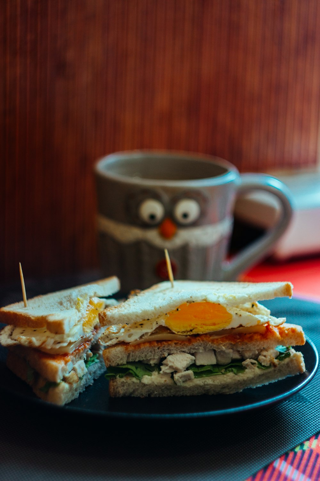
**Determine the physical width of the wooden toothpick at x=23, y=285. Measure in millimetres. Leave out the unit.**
2

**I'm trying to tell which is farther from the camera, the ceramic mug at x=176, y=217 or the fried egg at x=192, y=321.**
ceramic mug

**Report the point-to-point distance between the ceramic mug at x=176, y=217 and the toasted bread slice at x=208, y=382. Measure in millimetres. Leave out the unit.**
169

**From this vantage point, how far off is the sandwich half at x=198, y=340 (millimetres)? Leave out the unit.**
459

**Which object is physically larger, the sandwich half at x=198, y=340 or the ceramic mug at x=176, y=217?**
ceramic mug

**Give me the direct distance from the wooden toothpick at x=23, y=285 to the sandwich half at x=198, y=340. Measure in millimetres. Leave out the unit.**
109

